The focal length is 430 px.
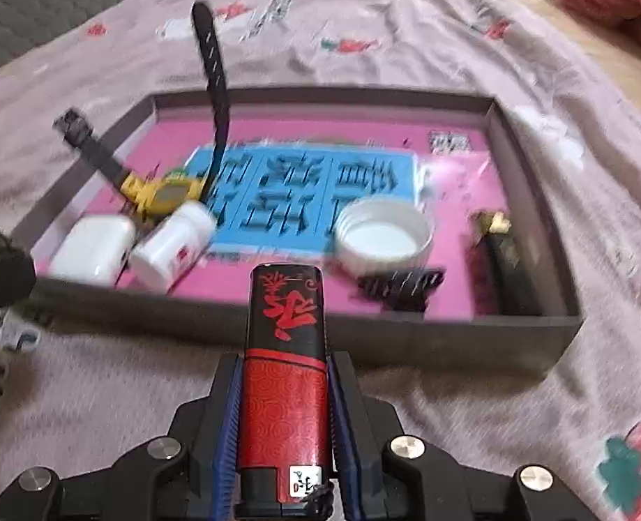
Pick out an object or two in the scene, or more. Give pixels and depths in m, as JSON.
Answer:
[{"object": "red-and-black lighter", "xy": [286, 375], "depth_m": 0.107}, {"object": "shallow grey tray", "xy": [536, 326], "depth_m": 0.153}, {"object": "yellow watch", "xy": [162, 195], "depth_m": 0.248}]

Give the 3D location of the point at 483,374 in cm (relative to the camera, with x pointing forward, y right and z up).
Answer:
(18.1, 7.5, -5.2)

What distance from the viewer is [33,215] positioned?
0.228 meters

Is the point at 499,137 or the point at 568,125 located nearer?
the point at 499,137

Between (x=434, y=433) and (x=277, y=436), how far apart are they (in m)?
0.094

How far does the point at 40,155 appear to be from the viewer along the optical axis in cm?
32.8

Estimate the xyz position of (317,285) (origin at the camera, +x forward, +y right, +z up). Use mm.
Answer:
(131, -1, -8)

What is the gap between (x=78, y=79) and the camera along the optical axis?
0.460 m

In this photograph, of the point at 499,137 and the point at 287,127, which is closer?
the point at 499,137

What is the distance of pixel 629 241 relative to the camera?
9.47 inches

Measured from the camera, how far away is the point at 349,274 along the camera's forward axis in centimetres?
21.7

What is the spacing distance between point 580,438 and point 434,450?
121mm

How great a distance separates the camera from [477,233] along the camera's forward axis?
21.8cm

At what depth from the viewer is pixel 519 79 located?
16.58 inches

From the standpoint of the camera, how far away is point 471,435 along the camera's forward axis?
6.49 inches

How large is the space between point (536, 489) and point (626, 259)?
0.775 feet

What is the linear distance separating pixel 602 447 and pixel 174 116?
39.5 cm
